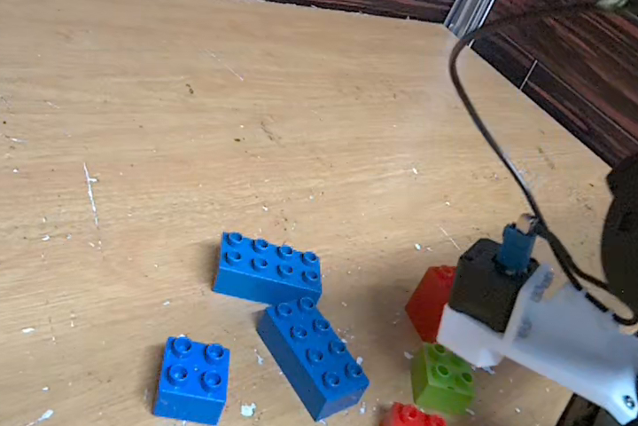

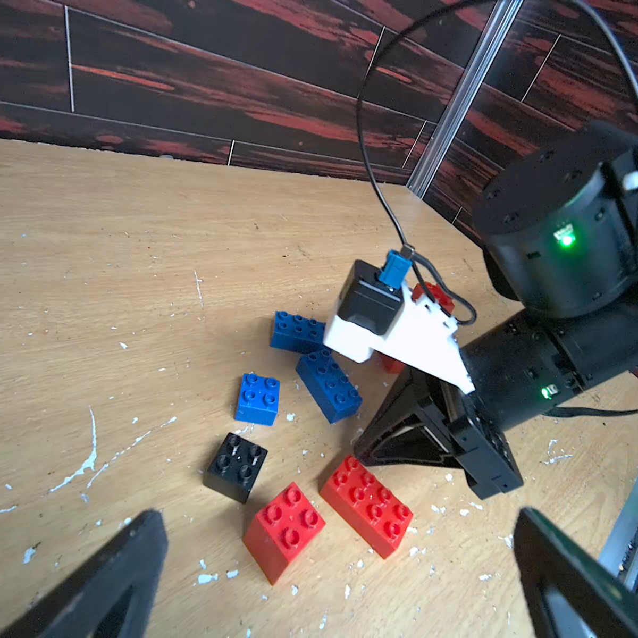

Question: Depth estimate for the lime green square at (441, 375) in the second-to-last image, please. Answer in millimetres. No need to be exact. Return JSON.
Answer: {"estimate_mm": 341}

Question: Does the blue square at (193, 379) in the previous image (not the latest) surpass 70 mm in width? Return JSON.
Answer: {"estimate": false}

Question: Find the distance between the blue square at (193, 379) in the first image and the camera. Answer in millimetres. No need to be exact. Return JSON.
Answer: {"estimate_mm": 279}

